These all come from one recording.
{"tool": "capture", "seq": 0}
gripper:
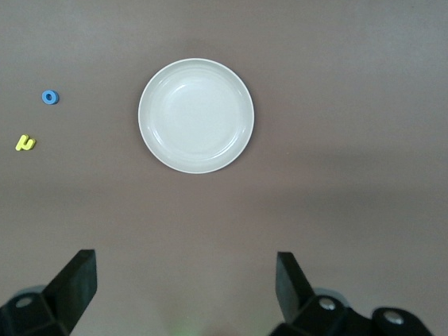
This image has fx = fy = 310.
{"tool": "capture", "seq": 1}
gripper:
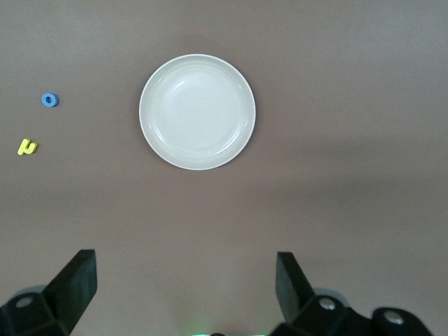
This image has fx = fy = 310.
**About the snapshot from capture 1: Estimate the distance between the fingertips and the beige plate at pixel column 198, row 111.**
~398 millimetres

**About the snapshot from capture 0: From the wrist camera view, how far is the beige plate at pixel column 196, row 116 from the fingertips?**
~399 millimetres

